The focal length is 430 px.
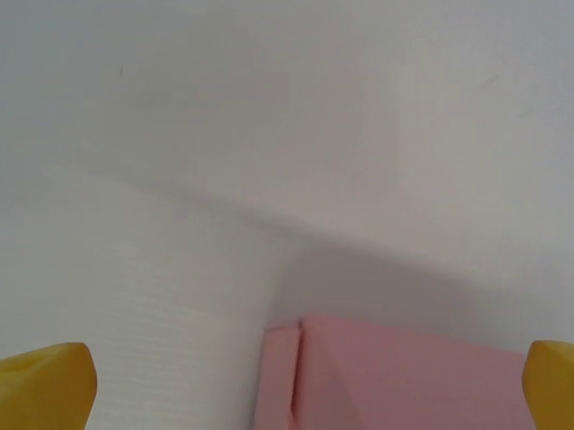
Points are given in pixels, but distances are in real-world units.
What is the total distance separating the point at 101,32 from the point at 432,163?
0.205 metres

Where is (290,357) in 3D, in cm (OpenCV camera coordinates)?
(0.2, 7.4, 22.2)

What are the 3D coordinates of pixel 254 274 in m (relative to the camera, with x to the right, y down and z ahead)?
(-0.017, 0.031, 0.226)

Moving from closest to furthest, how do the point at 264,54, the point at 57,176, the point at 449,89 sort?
1. the point at 57,176
2. the point at 264,54
3. the point at 449,89

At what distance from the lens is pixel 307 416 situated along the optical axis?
21.8cm

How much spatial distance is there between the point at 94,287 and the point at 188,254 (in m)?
0.044

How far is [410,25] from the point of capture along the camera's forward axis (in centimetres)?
28.0

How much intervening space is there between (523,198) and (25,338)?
1.030 feet

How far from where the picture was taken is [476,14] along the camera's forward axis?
303 mm

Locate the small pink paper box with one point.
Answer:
(398, 400)

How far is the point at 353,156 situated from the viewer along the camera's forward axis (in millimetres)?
254

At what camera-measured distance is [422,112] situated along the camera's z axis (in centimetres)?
27.6

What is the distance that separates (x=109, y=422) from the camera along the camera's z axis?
0.642 ft

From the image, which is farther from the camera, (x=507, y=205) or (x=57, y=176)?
(x=507, y=205)

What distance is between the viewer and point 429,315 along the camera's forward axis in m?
0.263

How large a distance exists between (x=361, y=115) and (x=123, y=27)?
0.457 feet

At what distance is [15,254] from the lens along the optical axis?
0.189 m

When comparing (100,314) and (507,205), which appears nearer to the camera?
(100,314)
